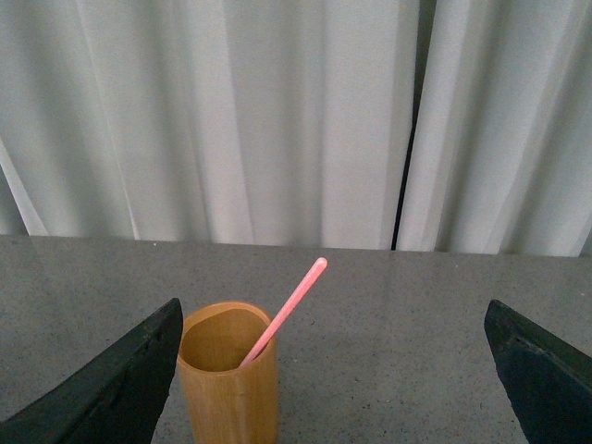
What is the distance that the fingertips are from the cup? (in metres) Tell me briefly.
Right now, the cup is 0.209 meters from the gripper tips.

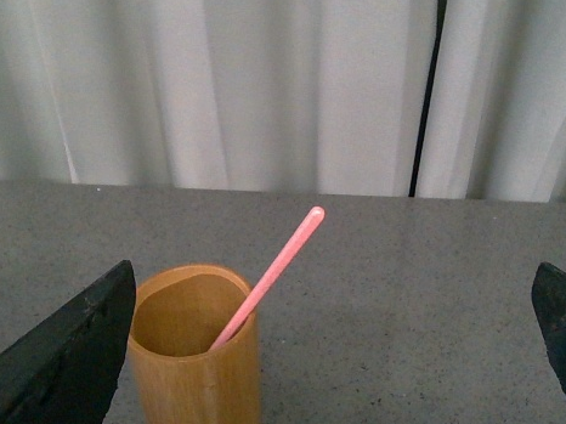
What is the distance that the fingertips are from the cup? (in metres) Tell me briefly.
Right now, the cup is 0.210 meters from the gripper tips.

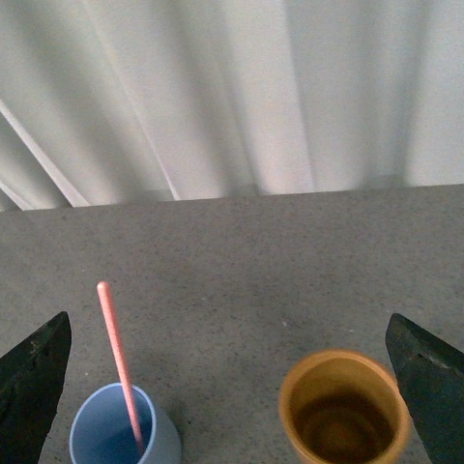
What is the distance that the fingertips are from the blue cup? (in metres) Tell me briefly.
Right now, the blue cup is 0.316 meters from the gripper tips.

